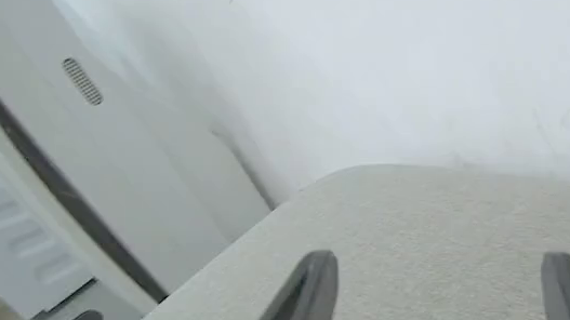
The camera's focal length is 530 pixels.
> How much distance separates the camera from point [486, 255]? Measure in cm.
Maybe 37.1 centimetres.
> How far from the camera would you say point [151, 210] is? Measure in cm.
The camera is 112.3 centimetres from point [151, 210].
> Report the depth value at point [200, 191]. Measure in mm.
It's 1197 millimetres away.
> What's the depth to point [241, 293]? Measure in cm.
Its depth is about 51.0 centimetres.
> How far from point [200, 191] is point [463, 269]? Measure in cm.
The distance is about 87.8 centimetres.
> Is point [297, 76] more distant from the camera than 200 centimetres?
no
